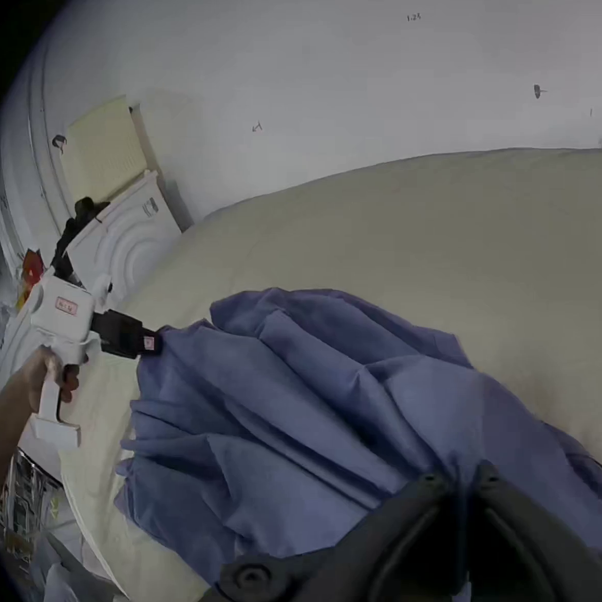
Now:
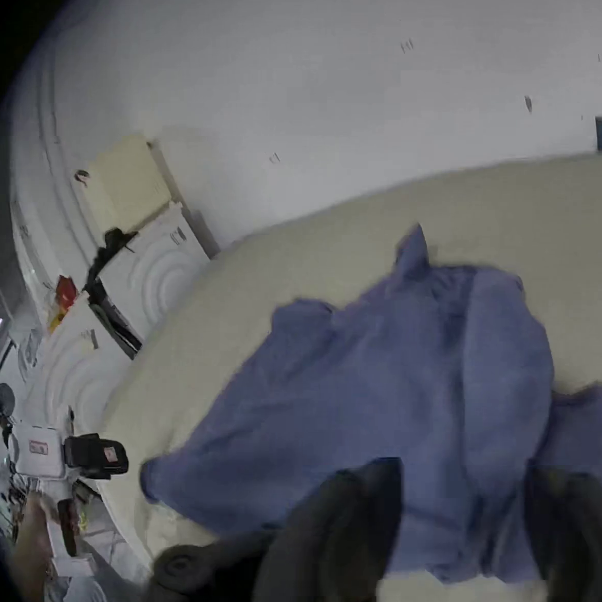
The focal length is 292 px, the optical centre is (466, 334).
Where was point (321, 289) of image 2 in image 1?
[295, 278]
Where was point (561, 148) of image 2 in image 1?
[565, 141]
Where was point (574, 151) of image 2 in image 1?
[580, 146]
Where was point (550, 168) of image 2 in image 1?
[556, 161]
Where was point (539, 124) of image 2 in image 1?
[545, 113]
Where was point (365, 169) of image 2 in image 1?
[354, 144]
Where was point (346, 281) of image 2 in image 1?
[325, 269]
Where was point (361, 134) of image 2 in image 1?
[353, 107]
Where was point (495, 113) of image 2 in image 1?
[500, 97]
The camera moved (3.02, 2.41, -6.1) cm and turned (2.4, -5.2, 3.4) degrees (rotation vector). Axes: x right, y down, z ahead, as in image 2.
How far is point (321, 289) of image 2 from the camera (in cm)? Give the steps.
Match in image 1: (295, 278)
Lens distortion: too large to triangulate
Depth ≈ 46.0 cm
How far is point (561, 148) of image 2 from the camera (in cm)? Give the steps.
Match in image 1: (565, 141)
Lens distortion: too large to triangulate
Depth ≈ 83.0 cm
